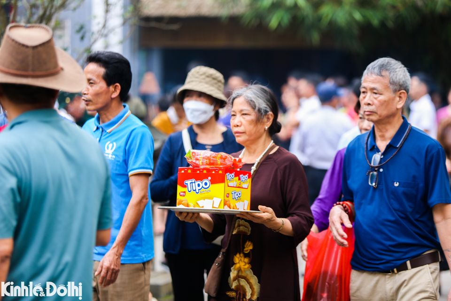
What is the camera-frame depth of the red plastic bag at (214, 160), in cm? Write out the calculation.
Opposite edges: (186, 159), (244, 163)
Physical size across the line of sight ≈ 31.4 cm
Apparent size = √((244 - 186)² + (163 - 159)²) = 58 px
Focal length ≈ 920 px
Distance = focal length × physical size / apparent size = 920 × 31.4 / 58 = 498.1 cm
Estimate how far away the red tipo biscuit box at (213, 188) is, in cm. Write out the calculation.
Opposite edges: (177, 187), (250, 189)
Physical size across the line of sight ≈ 37.9 cm
Apparent size = √((250 - 177)² + (189 - 187)²) = 73 px
Distance = focal length × physical size / apparent size = 920 × 37.9 / 73 = 477.6 cm
